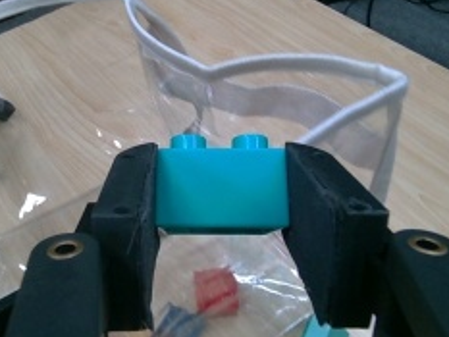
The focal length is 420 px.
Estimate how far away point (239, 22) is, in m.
0.560
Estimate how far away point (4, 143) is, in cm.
43.6
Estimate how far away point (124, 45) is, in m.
0.534
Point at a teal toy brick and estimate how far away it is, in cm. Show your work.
Location: (220, 183)
Edge pixels: (222, 149), (222, 232)
Size in pixels = 232 − 149 = 83 px
True size ≈ 1.8 cm
Distance = focal length × true size ÷ size in pixels = 420 × 1.8 ÷ 83 = 9.1 cm
